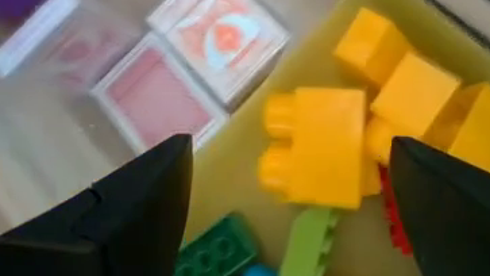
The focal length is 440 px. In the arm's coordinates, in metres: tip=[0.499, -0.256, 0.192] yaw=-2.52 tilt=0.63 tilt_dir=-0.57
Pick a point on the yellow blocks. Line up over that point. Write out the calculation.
Yellow blocks: pixel (332, 142)
Where the gripper would land: (335, 164)
Error right in the image ≈ 0.000 m
Error up in the image ≈ 0.011 m
Image right, in the arm's axes = (cos(yaw), sin(yaw)) = (cos(-2.52), sin(-2.52)) = (-0.813, -0.582)
Image up, in the arm's axes = (-sin(yaw), cos(yaw)) = (0.582, -0.813)
Move = error right × image right + error up × image up = 0.000 × (-0.813, -0.582) + 0.011 × (0.582, -0.813) = (0.006, -0.009) m
Target = tip + move = (0.499, -0.256) + (0.006, -0.009) = (0.505, -0.265) m
Distance to move = √(0.006² + (-0.009)²) = 0.011 m
Lined up before moving (within 0.02 m)? 0.011 < 0.02, so yes
